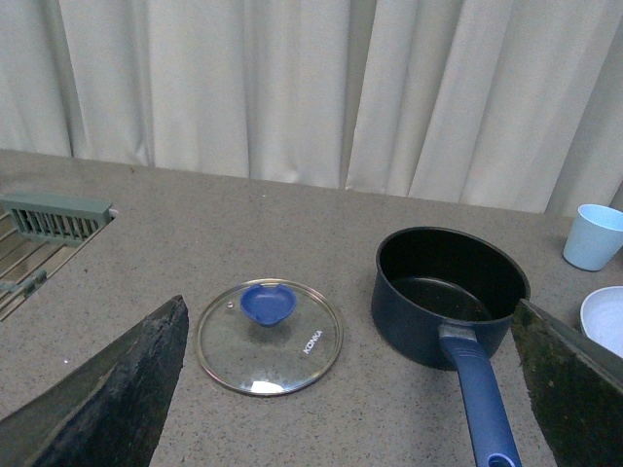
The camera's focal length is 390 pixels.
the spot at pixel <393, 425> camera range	364 millimeters
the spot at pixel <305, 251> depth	589 millimeters
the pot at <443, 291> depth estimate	522 millimeters
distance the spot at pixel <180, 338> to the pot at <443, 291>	479 millimeters
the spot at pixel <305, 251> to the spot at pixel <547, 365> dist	508 millimeters
